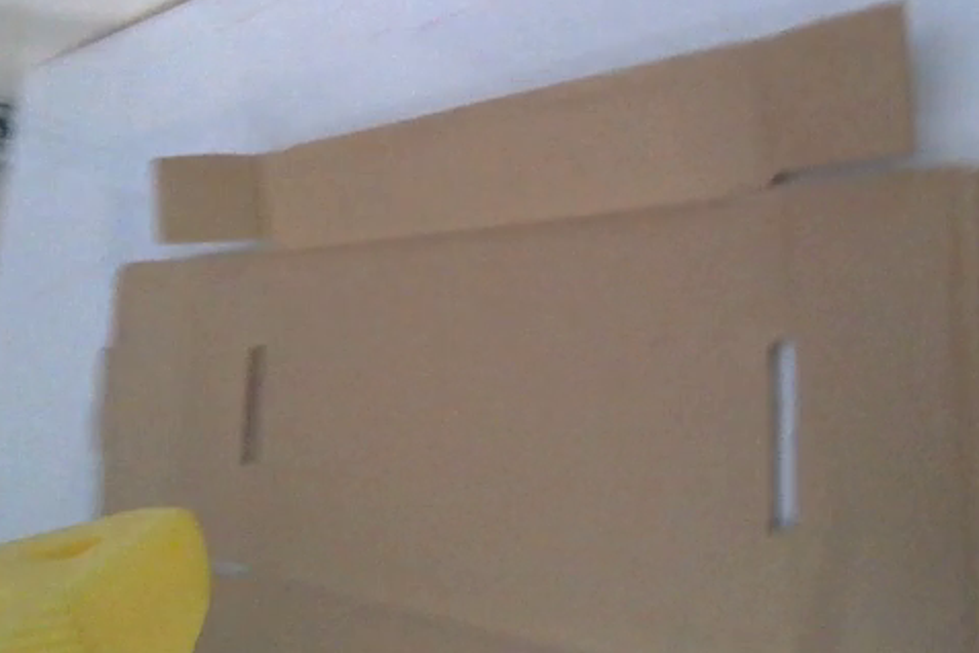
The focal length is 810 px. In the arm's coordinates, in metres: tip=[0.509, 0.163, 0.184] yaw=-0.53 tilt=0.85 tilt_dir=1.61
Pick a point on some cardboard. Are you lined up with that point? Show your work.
Cardboard: pixel (694, 128)
Where the gripper would land, going straight down: (906, 488)
Offset right in the picture ≈ -0.062 m
Offset up in the picture ≈ 0.122 m
Picture right, in the arm's axes = (cos(yaw), sin(yaw)) = (cos(-0.53), sin(-0.53)) = (0.863, -0.506)
Picture up, in the arm's axes = (-sin(yaw), cos(yaw)) = (0.506, 0.863)
Move = offset right × picture right + offset up × picture up = -0.062 × (0.863, -0.506) + 0.122 × (0.506, 0.863) = (0.008, 0.137) m
New position = tip + move = (0.509, 0.163) + (0.008, 0.137) = (0.517, 0.300) m
Length of the move = √(0.008² + 0.137²) = 0.137 m
Lined up (within 0.02 m)? 0.137 ≥ 0.02, so no
